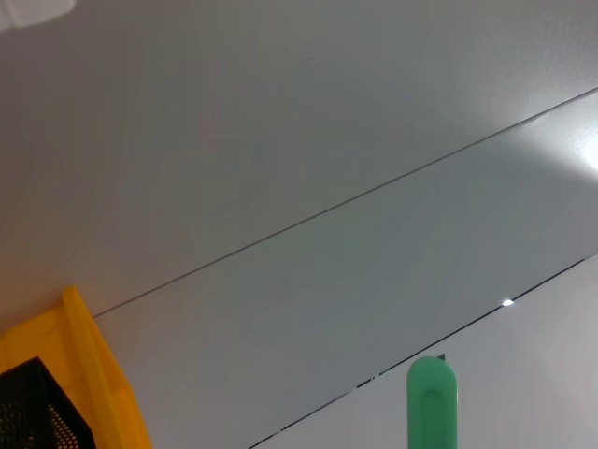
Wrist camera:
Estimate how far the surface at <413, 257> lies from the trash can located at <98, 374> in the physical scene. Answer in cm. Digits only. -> 42.4
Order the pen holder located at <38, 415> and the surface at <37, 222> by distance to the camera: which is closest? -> pen holder located at <38, 415>
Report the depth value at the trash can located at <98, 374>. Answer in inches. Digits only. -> 15.3
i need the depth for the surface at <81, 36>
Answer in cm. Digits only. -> 34.8
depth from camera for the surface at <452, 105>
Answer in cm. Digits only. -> 55.3
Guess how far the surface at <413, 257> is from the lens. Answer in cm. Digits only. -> 70.0
